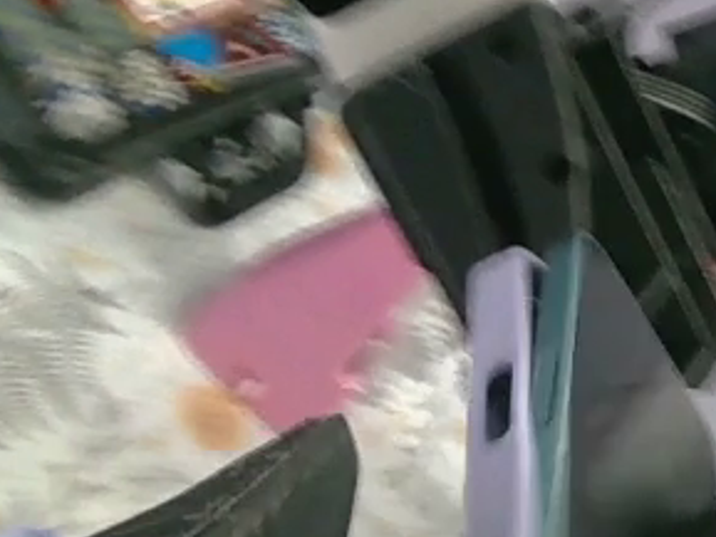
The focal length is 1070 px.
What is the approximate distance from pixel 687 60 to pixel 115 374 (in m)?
0.419

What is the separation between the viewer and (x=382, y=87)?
0.856ft

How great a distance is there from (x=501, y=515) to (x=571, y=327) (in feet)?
0.144

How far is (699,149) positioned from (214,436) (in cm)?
41.0

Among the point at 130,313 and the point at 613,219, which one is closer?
the point at 613,219

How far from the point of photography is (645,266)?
10.10 inches

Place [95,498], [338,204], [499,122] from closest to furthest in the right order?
[499,122], [95,498], [338,204]

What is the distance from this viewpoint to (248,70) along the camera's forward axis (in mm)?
786

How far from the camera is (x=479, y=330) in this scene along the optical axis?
7.40 inches

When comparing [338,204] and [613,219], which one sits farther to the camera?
[338,204]

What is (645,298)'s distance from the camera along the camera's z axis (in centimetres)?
25.2

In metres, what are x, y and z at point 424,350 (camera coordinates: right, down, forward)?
(0.054, 0.062, 0.824)

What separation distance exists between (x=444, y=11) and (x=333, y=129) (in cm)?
65.7

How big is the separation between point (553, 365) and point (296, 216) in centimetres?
65.8

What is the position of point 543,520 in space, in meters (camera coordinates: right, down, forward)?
(0.025, 0.034, 0.142)

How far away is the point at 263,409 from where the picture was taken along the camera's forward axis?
68.7cm

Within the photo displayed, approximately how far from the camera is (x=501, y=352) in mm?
177

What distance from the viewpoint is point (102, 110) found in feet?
2.226

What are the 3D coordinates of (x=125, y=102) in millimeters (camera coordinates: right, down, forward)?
(-133, -99, 691)

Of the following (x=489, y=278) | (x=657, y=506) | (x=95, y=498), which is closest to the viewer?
(x=657, y=506)

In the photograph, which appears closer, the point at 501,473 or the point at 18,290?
the point at 501,473

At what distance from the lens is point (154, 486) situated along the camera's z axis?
2.034 ft

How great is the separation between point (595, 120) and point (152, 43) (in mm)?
515
